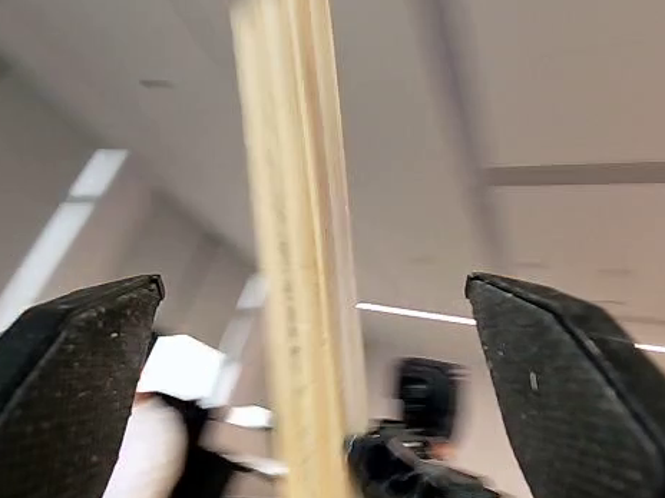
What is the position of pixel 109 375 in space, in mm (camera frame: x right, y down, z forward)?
(-39, 22, 73)

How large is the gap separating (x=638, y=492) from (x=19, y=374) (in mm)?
78

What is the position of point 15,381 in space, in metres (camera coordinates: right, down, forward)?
(-0.042, 0.018, 0.055)

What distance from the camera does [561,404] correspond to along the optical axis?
6.7 centimetres

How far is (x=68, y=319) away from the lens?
6.7 centimetres

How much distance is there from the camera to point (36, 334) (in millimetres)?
63

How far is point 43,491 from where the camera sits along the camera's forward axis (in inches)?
2.22

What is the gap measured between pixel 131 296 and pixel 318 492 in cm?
16.7

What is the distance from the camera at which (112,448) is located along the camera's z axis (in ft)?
0.237

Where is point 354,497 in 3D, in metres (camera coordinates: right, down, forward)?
(0.010, 0.119, 0.208)

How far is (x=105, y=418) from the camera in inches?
2.79

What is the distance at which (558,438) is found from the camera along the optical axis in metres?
0.067

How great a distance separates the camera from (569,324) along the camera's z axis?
0.070 m

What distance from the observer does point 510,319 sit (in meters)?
0.083
